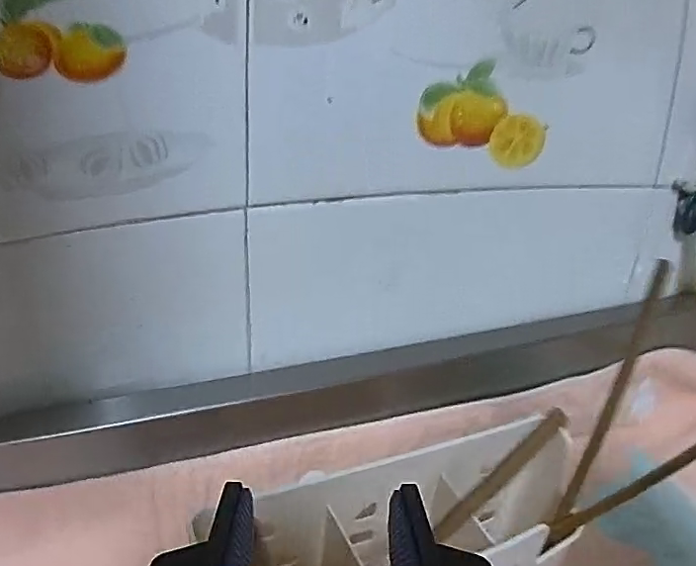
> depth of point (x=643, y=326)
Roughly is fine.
About 19 inches from the camera.
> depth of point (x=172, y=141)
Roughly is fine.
About 12 inches from the camera.
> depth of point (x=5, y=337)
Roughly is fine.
About 12 inches from the camera.
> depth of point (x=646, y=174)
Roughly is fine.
About 17 inches from the camera.
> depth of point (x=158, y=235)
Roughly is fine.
About 12 inches from the camera.
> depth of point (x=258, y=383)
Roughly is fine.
About 15 inches from the camera.
